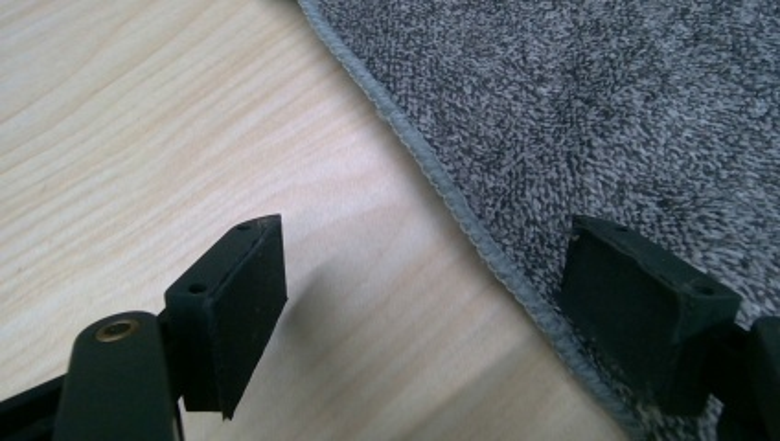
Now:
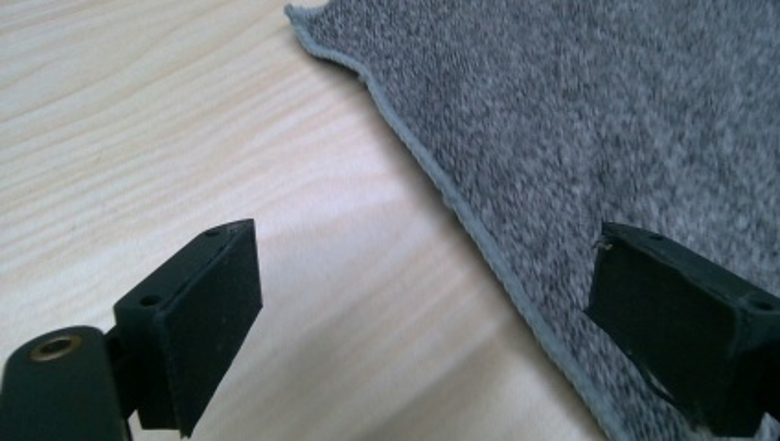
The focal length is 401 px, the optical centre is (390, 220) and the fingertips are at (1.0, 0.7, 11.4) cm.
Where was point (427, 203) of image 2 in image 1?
[427, 203]
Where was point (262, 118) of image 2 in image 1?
[221, 118]
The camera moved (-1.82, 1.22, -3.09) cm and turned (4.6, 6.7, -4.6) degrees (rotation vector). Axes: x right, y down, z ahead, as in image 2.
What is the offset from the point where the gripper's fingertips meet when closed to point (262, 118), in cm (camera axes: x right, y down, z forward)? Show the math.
Match in image 1: (221, 118)
Lens distortion: small
With the camera's turn undone = (221, 118) rotated by (-4.6, -6.7, 4.6) degrees = (175, 131)
Shift in x = 175 - 262 = -87 px
Pixels from centre = 175 - 390 = -215 px
Depth = (focal length * move right - pixels from centre * move ahead) / shift = (401 * (-1.82) - (-215) * (-3.09)) / (-87) = (-729.82 - 664.35) / (-87) = -1394.17 / (-87) = 16.0 cm
Right of the camera = (x - centre x) * depth / focal length = (262 - 390) * 16.0 / 401 = -5.1 cm
Down from the camera = (y - centre y) * depth / focal length = (118 - 220) * 16.0 / 401 = -4.1 cm
Offset = (right, down, depth) - fingertips = (-5.1, -4.1, 16.0) - (1.0, 0.7, 11.4) = (-6.1, -4.8, 4.6) cm
Between the fingers? no
